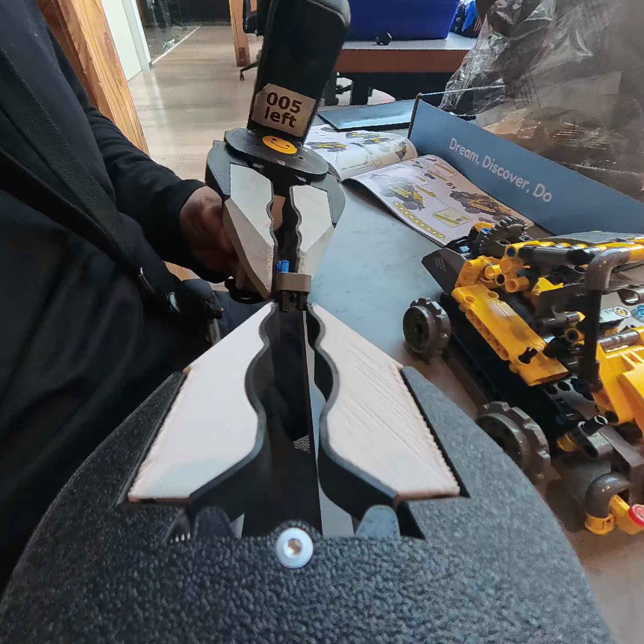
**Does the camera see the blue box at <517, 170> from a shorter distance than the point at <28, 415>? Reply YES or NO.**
NO

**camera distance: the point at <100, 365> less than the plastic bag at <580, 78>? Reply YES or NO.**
YES

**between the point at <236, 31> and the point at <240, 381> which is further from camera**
point at <236, 31>

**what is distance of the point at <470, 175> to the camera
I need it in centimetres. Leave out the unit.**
41.4

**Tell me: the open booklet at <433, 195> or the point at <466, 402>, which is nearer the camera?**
point at <466, 402>

